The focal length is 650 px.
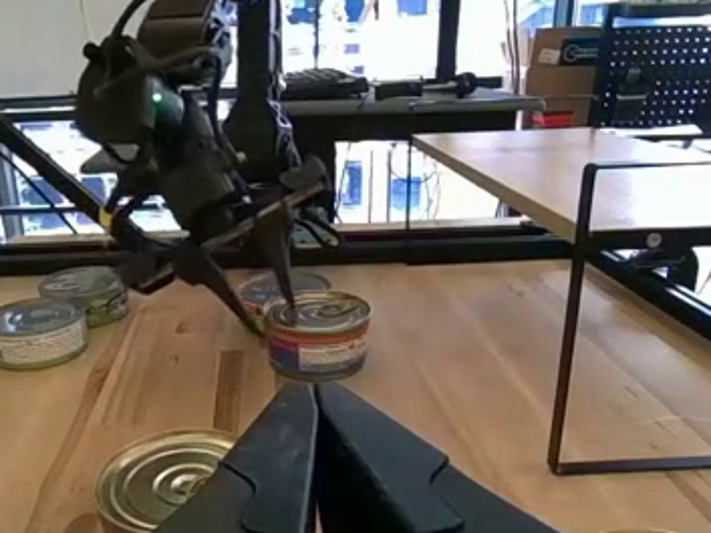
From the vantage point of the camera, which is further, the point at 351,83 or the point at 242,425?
the point at 351,83

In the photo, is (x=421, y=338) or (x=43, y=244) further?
(x=43, y=244)

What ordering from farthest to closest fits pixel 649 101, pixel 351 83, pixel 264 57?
pixel 649 101 > pixel 351 83 > pixel 264 57

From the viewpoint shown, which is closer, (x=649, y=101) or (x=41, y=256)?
(x=41, y=256)

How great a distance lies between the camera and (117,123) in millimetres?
437

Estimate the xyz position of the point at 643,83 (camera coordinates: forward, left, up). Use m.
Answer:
(2.248, -0.898, 0.579)

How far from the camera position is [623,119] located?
7.479 feet

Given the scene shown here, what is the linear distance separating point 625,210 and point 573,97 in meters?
1.988

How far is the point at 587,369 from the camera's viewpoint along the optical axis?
1.726 ft

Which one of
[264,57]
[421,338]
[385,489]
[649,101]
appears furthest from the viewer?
[649,101]

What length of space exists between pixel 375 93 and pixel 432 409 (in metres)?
0.771

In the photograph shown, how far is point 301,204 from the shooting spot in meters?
0.520

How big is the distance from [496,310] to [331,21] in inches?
84.97

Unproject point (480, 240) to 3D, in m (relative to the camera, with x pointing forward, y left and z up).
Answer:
(0.786, -0.140, 0.029)

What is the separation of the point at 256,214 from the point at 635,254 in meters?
0.412

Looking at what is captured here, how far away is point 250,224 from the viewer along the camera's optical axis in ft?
1.650

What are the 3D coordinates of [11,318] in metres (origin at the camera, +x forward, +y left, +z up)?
(0.519, 0.293, -0.044)

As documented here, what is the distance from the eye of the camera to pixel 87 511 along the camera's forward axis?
340 mm

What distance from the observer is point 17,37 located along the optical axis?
2.709 metres

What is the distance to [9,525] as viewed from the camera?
32.5cm

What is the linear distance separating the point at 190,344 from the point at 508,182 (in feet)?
0.938

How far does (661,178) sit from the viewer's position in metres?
0.461

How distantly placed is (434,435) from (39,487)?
0.247 m
